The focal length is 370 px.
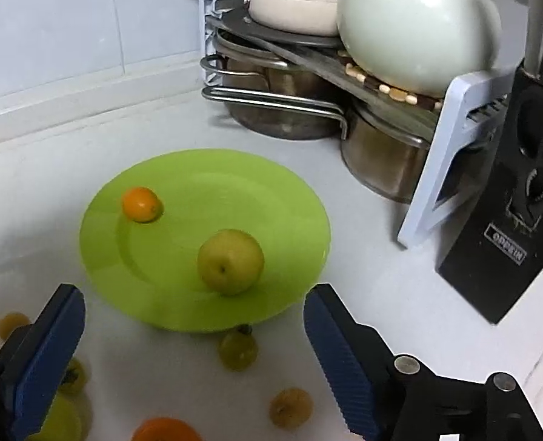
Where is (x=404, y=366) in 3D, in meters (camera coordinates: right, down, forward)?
(0.032, 0.034, 0.080)

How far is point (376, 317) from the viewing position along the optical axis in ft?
0.96

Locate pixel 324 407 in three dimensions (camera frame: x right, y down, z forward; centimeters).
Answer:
(4.1, 12.8, 23.4)

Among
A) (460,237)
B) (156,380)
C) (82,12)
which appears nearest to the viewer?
(156,380)

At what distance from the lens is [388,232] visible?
1.195 feet

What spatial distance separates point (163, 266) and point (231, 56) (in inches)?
10.18

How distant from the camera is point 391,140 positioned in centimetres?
35.6

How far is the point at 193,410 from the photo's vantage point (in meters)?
0.22

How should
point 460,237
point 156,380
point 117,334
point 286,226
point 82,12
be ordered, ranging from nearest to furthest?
point 156,380
point 117,334
point 460,237
point 286,226
point 82,12

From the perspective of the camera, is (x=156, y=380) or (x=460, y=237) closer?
(x=156, y=380)

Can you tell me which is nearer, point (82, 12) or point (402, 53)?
point (402, 53)

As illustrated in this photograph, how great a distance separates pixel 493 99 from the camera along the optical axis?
10.37 inches

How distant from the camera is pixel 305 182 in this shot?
411 millimetres

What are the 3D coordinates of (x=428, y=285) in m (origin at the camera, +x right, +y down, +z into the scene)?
(0.146, 0.061, 0.319)

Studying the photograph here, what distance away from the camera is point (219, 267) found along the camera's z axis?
26.4cm

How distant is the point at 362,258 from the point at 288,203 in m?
0.09

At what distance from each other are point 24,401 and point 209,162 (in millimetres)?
352

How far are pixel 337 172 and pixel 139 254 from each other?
241mm

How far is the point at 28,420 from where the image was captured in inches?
2.34

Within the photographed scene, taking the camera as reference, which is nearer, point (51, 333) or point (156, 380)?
point (51, 333)

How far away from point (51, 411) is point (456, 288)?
0.33 metres

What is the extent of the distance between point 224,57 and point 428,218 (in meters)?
0.32

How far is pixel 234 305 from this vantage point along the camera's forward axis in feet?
0.89
